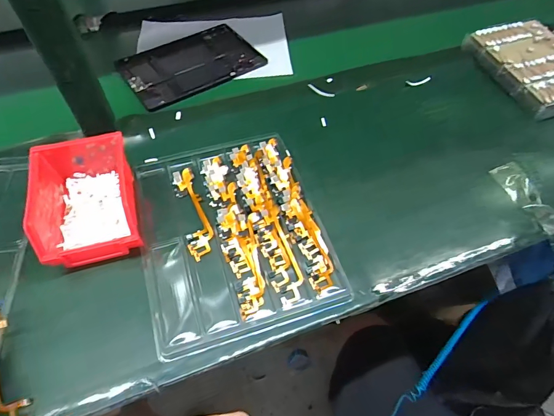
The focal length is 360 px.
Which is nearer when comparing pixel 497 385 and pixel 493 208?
pixel 493 208

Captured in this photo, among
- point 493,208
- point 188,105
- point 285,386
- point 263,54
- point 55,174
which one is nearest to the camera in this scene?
point 55,174

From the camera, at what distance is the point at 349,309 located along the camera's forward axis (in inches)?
16.21

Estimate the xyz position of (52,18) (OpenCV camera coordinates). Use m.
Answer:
(-0.242, -0.204, 0.391)

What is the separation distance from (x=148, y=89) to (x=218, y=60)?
0.482 feet

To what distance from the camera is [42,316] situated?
41.3 cm

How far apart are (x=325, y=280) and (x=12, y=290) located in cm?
36.0

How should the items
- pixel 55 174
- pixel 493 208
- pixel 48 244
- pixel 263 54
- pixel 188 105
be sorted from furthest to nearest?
pixel 263 54 → pixel 188 105 → pixel 493 208 → pixel 55 174 → pixel 48 244

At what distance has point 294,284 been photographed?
42.0 centimetres

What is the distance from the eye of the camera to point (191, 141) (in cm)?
56.4

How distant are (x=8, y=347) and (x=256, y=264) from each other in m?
0.280

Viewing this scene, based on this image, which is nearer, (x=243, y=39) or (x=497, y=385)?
(x=497, y=385)

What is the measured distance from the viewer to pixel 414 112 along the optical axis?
23.37 inches

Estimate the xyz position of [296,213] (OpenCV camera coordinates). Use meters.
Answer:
(0.025, 0.008, 0.470)

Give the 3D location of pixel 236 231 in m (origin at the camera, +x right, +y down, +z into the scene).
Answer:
(-0.050, 0.029, 0.451)

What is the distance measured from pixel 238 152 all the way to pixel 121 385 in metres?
0.325

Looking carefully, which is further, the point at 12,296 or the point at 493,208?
the point at 493,208

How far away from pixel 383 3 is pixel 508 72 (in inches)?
41.81

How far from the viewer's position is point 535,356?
0.575m

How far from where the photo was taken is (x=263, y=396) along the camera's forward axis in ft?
3.470

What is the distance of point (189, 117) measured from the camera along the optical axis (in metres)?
0.576

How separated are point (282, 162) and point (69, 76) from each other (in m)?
0.287

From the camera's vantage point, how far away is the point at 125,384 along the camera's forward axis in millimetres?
360
